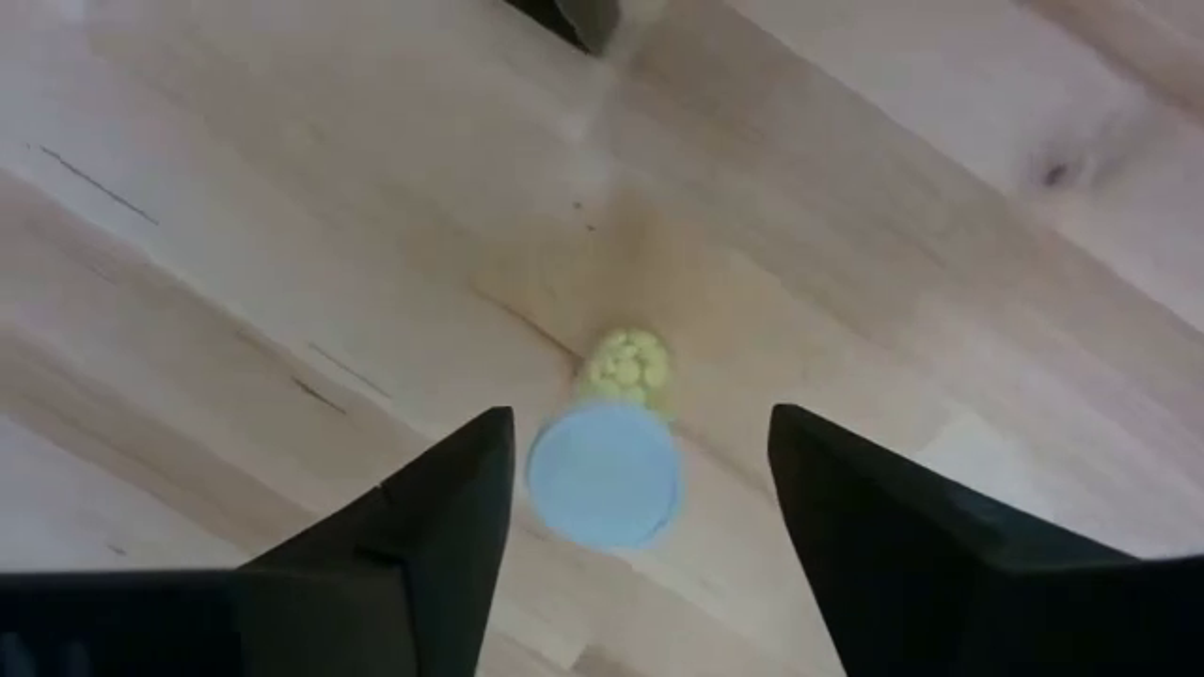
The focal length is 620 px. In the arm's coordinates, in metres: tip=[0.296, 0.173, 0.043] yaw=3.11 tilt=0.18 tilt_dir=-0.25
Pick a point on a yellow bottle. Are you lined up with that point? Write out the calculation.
Yellow bottle: at (612, 452)
Where the gripper would land: (657, 438)
Error right in the picture ≈ -0.007 m
Error up in the picture ≈ 0.000 m
Picture right, in the arm's axes = (cos(yaw), sin(yaw)) = (cos(3.11), sin(3.11)) = (-1.000, 0.032)
Picture up, in the arm's axes = (-sin(yaw), cos(yaw)) = (-0.032, -1.000)
Move = error right · picture right + error up · picture up = -0.007 · (-1.000, 0.032) + 0.000 · (-0.032, -1.000) = (0.007, 0.000) m
Target = tip + move = (0.296, 0.173) + (0.007, 0.000) = (0.303, 0.173) m
Length of the move = √(0.007² + 0.000²) = 0.007 m
Lined up (within 0.02 m)? 0.007 < 0.02, so yes
